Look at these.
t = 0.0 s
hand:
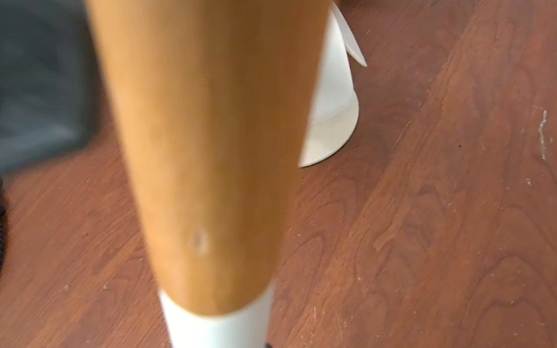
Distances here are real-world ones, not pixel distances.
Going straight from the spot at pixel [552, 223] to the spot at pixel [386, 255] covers 12.2 cm.
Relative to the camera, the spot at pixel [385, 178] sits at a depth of 34.5 cm.
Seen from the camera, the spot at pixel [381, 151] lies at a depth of 36.2 cm.
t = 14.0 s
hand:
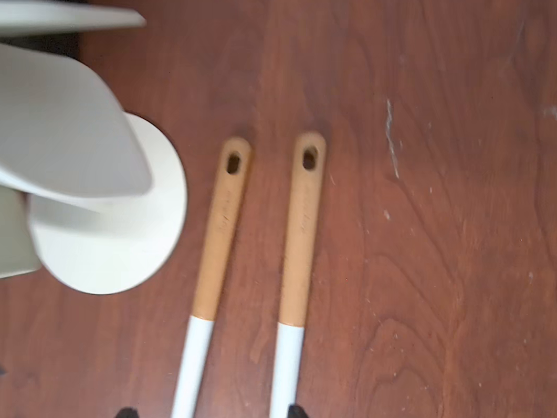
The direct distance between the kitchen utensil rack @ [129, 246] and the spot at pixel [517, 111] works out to 28.5 cm.
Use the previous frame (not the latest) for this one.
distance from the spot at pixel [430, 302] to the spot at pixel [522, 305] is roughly 5.7 cm
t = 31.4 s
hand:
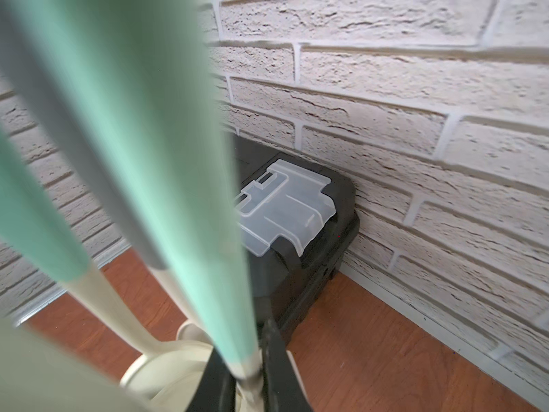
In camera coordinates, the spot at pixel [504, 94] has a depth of 17.6 cm.
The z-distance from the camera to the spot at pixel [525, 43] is 15.8 cm.
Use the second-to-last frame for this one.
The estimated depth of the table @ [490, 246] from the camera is 25.9 cm.
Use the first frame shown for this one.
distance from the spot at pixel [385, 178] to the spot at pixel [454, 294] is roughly 10.2 cm
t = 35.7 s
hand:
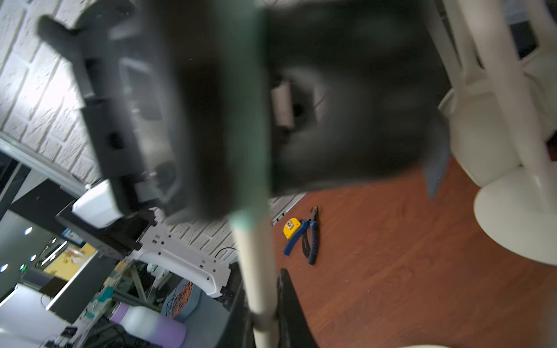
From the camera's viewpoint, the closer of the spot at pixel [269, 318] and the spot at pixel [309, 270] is the spot at pixel [269, 318].
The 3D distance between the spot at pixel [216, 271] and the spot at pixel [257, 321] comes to 38.1 cm.
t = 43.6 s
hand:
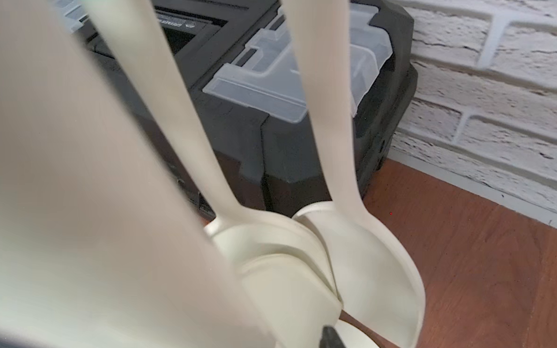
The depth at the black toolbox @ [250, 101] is 20.7 cm.
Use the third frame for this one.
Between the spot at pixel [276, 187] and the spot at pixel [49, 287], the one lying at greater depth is the spot at pixel [49, 287].
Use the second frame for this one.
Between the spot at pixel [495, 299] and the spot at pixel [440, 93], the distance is 13.3 cm.
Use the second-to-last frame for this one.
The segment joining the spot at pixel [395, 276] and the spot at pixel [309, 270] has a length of 12.8 cm.
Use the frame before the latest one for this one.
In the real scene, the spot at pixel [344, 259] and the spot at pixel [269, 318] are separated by 27.6 cm, point to point.
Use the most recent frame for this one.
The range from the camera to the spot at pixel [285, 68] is 22.0 cm.
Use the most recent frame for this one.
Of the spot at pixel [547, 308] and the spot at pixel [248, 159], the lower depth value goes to the spot at pixel [248, 159].
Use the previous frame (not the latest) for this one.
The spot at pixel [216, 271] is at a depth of 40.6 cm.
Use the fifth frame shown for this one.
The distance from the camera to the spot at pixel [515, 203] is 34.8 cm.
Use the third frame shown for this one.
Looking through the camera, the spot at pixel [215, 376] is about 6.5 cm away.
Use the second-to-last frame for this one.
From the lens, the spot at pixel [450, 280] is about 22.4 cm away.
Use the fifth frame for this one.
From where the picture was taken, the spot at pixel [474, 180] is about 37.7 cm away.
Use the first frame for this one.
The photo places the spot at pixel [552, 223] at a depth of 30.6 cm.
